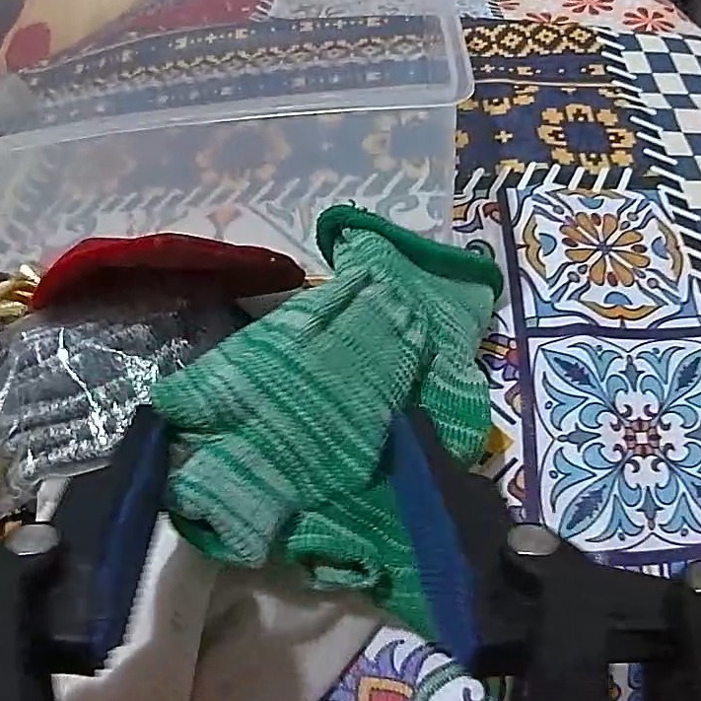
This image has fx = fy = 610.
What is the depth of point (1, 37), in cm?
31.4
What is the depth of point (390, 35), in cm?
29.5
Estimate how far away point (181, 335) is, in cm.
15.1
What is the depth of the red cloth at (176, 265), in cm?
16.0
